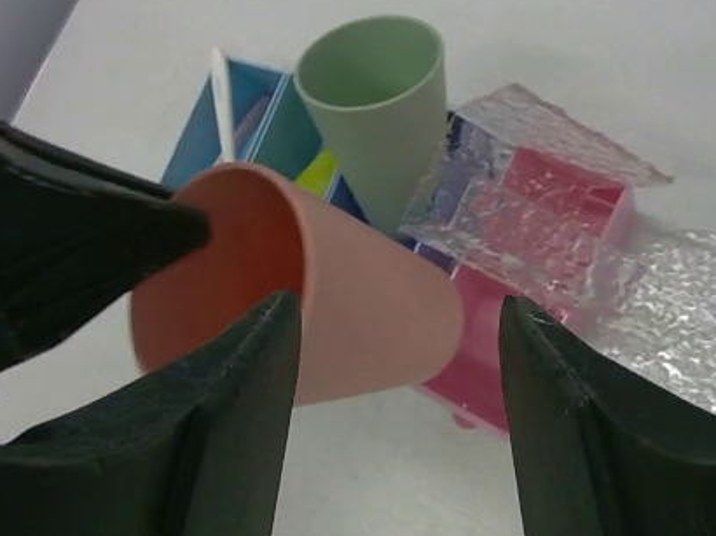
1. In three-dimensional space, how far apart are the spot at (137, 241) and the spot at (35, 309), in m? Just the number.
0.039
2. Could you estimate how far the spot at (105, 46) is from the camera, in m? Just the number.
0.707
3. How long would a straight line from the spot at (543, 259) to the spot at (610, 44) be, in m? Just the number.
0.175
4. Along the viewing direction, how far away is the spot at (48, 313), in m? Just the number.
0.232
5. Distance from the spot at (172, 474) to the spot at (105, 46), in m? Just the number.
0.723
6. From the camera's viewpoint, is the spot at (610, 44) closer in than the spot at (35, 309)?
No
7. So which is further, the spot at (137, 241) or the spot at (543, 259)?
spot at (543, 259)
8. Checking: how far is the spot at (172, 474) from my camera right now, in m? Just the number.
0.071
